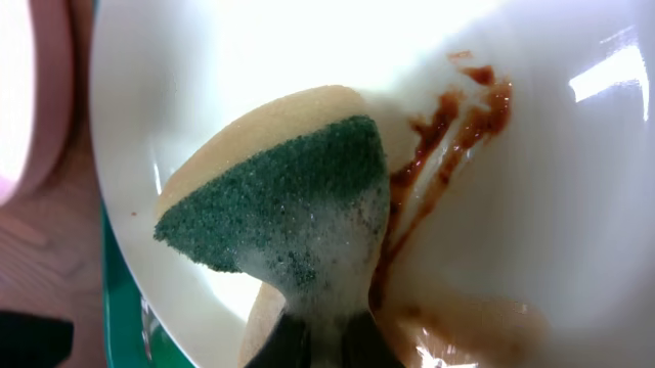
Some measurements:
(1) For this image, determine the depth of the smeared plate seen at (532, 225).
A) 17 cm
B) 9 cm
Solution: B) 9 cm
(2) 5.2 cm: is the sponge seen at (287, 194) farther than that from the camera?
A) Yes
B) No
Solution: A) Yes
(3) How far away from the viewer does the surface at (548, 57) sit?
A) 17 cm
B) 8 cm
Solution: B) 8 cm
(4) Identify the one closer to the camera: the surface at (164, 43) or the surface at (304, 180).
A) the surface at (304, 180)
B) the surface at (164, 43)
Solution: A) the surface at (304, 180)
(5) Between the surface at (473, 239) and the surface at (339, 341), what's closest to the camera?
A) the surface at (339, 341)
B) the surface at (473, 239)
Solution: A) the surface at (339, 341)
(6) how far is it the smeared plate seen at (532, 225) to the sponge seen at (287, 194)
A) 7 cm
B) 4 cm
Solution: A) 7 cm
